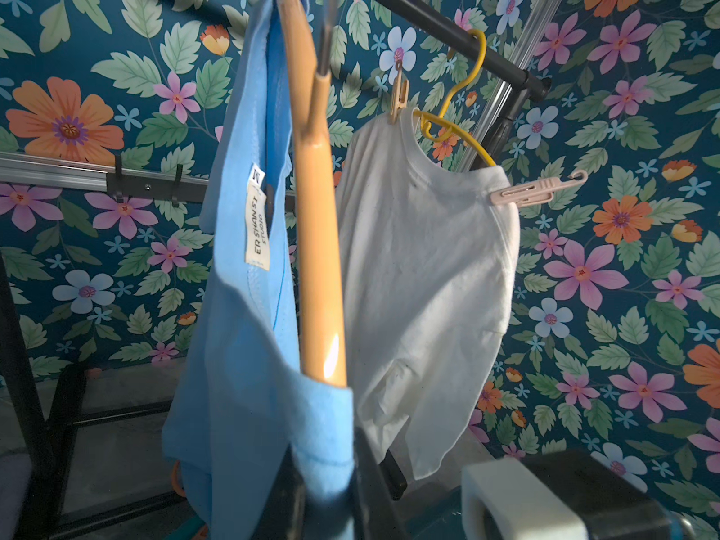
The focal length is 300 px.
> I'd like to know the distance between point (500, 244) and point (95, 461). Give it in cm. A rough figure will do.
67
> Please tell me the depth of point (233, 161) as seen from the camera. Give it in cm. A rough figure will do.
13
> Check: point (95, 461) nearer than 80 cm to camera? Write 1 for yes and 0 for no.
1
